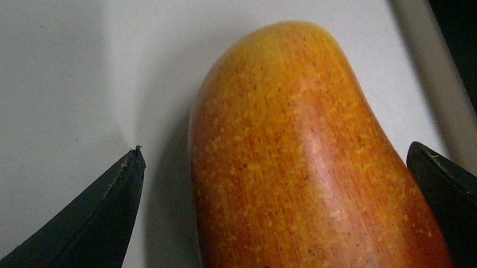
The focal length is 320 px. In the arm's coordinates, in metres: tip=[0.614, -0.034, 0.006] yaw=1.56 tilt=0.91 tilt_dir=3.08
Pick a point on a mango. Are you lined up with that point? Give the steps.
Mango: pixel (301, 154)
Going straight down, the gripper lands at: (273, 160)
Error right in the picture ≈ 0.001 m
Error up in the picture ≈ -0.004 m
Picture right, in the arm's axes = (cos(yaw), sin(yaw)) = (cos(1.56), sin(1.56)) = (0.011, 1.000)
Picture up, in the arm's axes = (-sin(yaw), cos(yaw)) = (-1.000, 0.011)
Move = error right · picture right + error up · picture up = 0.001 · (0.011, 1.000) + (-0.004) · (-1.000, 0.011) = (0.004, 0.001) m
New position = tip + move = (0.614, -0.034) + (0.004, 0.001) = (0.618, -0.033) m
Distance to move = √(0.004² + 0.001²) = 0.004 m
Lined up (within 0.02 m)? 0.004 < 0.02, so yes
